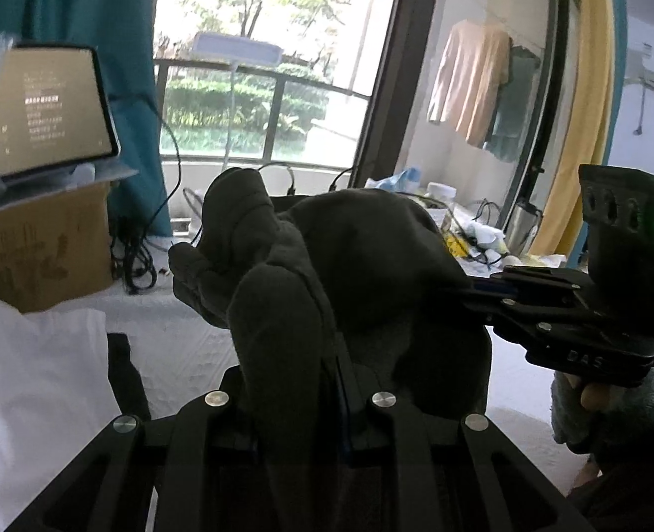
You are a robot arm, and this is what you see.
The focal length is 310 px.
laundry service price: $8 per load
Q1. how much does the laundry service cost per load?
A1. $8 per load

Q2. Measure the straight-line distance from pixel column 405, row 243 to the dark grey garment @ column 352, row 273. A rough figure will do.
A2. 4 centimetres

Q3. Give the 3D distance separating pixel column 451, row 94 and pixel column 353, row 300. A rough figure will do.
A3. 183 centimetres

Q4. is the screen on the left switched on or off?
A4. it's on, with some text showing.

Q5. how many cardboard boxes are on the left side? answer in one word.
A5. one

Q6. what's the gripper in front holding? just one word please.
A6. fabric

